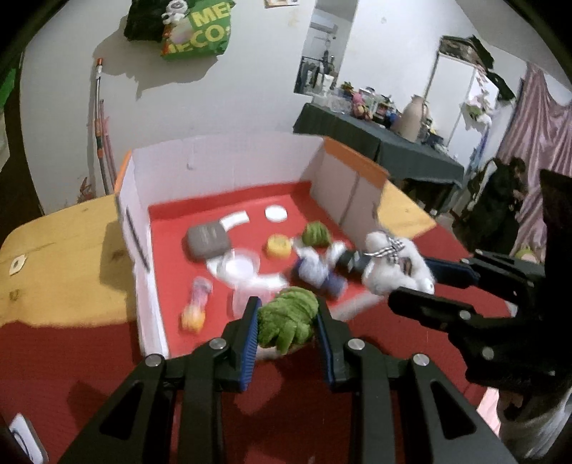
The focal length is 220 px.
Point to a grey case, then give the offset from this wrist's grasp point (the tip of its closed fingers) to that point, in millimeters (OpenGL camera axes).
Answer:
(208, 241), offset (-87, 42, -103)

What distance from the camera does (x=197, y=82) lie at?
83.8cm

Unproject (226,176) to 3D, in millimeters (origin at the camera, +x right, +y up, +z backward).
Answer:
(-81, 98, -280)

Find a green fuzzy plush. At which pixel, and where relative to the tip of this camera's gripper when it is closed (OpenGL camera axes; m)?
[286,319], offset (0.000, 0.001, 0.031)

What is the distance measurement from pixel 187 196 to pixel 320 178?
0.21 metres

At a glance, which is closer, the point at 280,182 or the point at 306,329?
the point at 306,329

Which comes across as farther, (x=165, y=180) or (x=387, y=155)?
(x=387, y=155)

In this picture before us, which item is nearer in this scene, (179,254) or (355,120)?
(179,254)

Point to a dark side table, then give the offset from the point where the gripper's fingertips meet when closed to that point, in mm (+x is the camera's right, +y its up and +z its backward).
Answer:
[393, 142], offset (482, 511, -696)

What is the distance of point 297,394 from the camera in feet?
0.51

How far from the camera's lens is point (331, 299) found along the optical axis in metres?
0.22

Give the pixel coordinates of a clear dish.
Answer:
[237,266]

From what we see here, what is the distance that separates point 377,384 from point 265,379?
133 mm

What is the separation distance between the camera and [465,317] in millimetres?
80

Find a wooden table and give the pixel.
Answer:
(54, 250)

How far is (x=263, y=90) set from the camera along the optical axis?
1023mm

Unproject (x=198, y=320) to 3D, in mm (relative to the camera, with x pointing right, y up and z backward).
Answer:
(-74, -61, -167)

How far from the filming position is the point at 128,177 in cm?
16.6

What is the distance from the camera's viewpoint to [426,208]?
64.13 inches

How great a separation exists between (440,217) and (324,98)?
191.6 centimetres

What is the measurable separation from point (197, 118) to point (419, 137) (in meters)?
1.36

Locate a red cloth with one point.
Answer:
[70, 357]

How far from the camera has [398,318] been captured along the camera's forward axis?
0.23m
